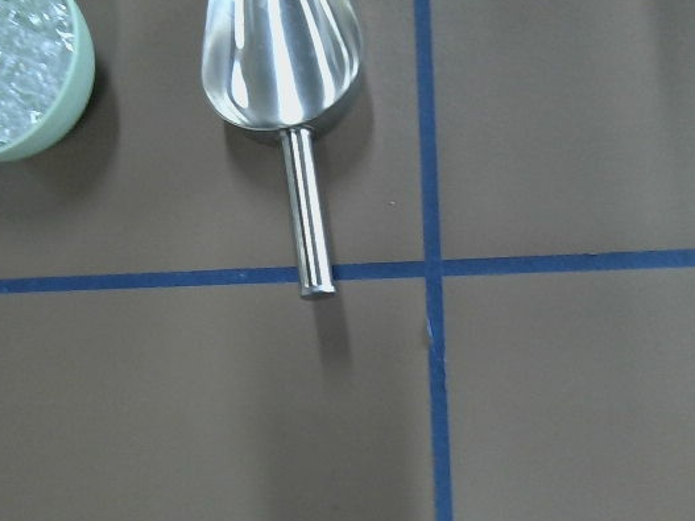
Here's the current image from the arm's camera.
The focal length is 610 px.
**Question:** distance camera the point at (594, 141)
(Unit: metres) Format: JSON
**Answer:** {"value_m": 0.360}

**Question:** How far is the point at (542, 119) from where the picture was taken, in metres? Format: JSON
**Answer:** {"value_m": 0.366}

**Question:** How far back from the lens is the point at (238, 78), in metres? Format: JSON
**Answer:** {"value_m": 0.367}

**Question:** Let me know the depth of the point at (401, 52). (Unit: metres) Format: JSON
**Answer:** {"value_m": 0.384}

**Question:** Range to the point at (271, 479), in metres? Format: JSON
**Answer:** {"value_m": 0.362}

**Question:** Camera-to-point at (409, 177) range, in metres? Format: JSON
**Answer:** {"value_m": 0.373}

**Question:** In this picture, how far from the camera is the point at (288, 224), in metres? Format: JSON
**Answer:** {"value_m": 0.381}

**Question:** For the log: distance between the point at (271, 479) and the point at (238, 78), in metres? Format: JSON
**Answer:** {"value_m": 0.242}

